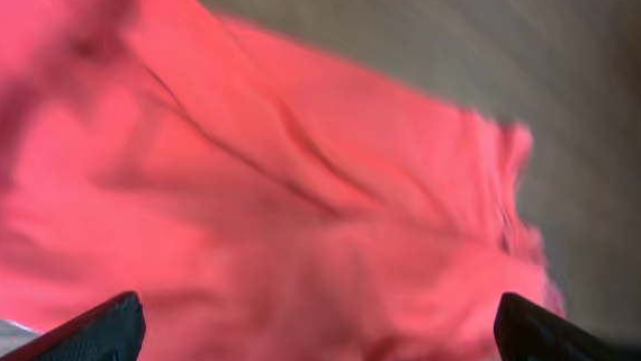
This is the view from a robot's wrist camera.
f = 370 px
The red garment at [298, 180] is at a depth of 9.5 in.
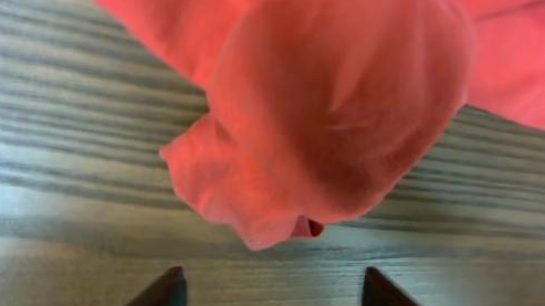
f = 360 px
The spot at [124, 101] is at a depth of 6.5 in.
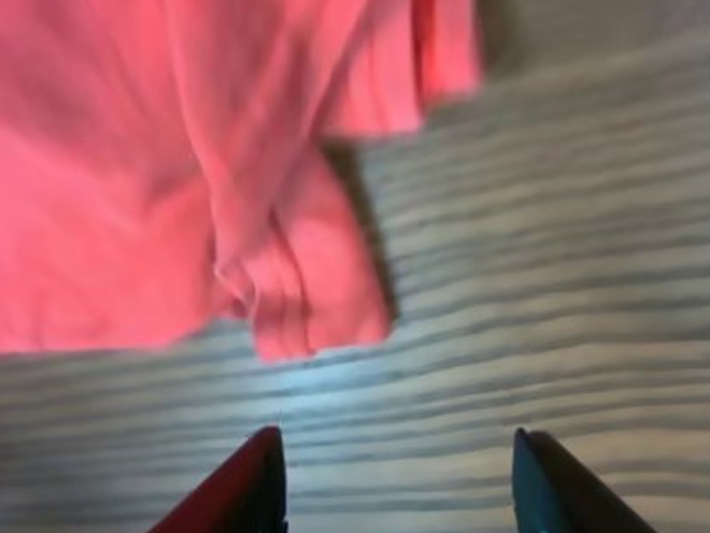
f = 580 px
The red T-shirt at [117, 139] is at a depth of 5.9 in.
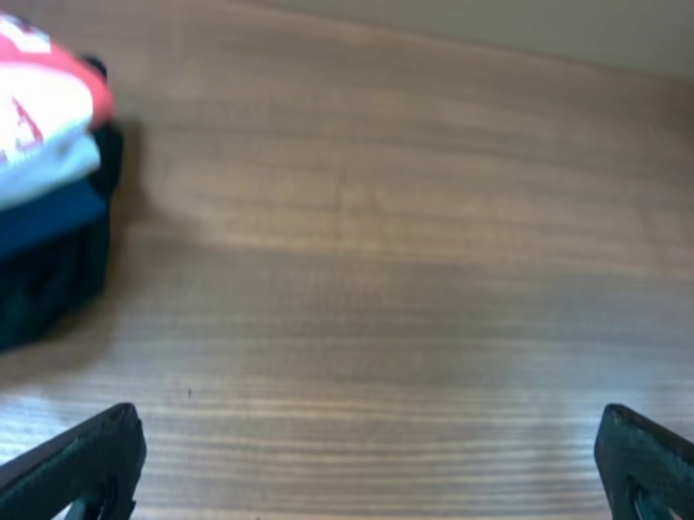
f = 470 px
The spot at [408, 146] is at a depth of 20.7 in.
